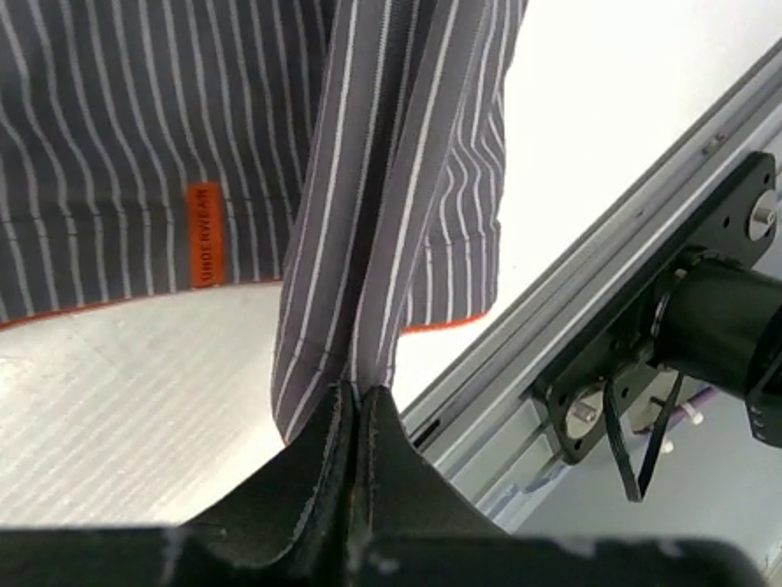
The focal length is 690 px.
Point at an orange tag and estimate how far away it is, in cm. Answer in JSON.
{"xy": [202, 232], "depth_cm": 19.4}
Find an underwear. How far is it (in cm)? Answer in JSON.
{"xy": [60, 99], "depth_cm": 16.1}
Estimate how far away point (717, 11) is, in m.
0.311
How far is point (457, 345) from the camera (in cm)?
28.4
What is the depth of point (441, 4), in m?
0.132
